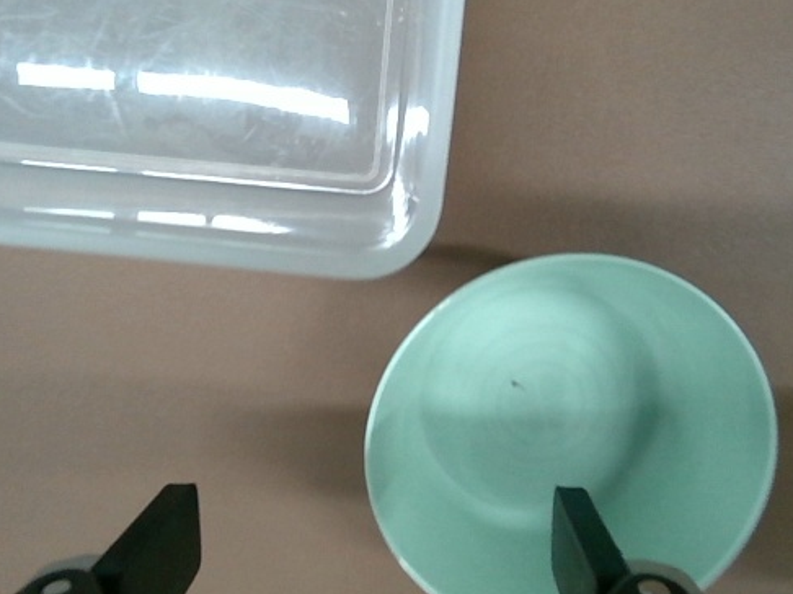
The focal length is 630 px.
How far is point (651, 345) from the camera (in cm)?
21.6
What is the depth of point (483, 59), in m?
0.205
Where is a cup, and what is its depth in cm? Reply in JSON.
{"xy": [589, 371], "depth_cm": 22.2}
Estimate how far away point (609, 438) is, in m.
0.227
